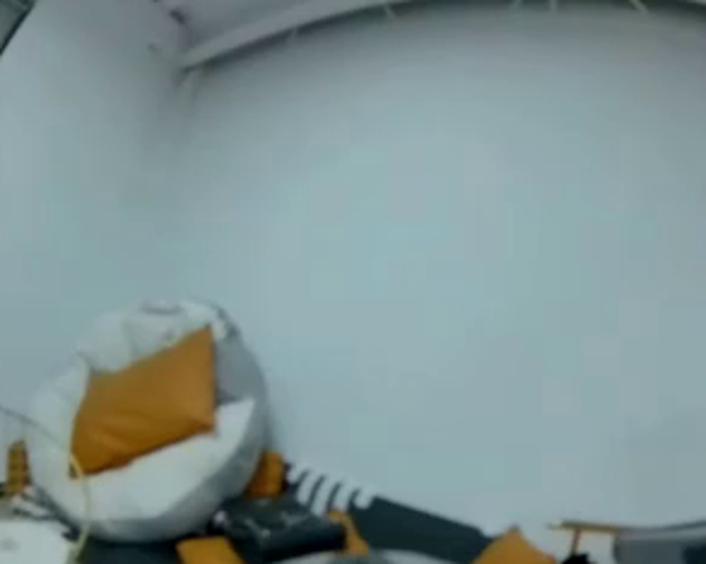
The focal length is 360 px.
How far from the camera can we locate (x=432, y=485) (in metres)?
0.934

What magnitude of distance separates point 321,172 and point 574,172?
0.909 meters

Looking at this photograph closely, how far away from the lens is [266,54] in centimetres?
192.1

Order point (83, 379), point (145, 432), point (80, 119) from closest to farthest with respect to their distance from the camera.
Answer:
point (145, 432) < point (83, 379) < point (80, 119)

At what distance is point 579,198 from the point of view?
3.493ft

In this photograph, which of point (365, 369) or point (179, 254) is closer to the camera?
point (365, 369)

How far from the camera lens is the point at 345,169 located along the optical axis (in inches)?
56.17

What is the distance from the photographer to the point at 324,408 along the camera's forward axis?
44.92 inches

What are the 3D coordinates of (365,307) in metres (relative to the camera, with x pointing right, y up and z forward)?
(0.040, -0.082, 1.208)

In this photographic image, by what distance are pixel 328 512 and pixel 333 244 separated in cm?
90.9

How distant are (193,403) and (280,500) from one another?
1.277 feet

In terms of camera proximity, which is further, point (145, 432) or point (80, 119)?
point (80, 119)

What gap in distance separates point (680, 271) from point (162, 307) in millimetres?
1619

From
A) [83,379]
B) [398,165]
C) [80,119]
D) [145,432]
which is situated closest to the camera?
[145,432]

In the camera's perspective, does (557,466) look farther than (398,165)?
No

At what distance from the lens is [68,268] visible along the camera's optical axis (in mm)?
1518

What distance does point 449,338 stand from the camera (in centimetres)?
107.0

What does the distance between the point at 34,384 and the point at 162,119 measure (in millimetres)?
1571

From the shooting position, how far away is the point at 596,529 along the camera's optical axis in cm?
63.5

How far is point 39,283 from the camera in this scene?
4.556ft

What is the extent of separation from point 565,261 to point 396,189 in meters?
0.613

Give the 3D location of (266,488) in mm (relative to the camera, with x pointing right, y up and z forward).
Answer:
(-268, -612, 957)

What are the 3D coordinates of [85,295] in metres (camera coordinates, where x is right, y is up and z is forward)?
(-1.326, -0.007, 1.593)
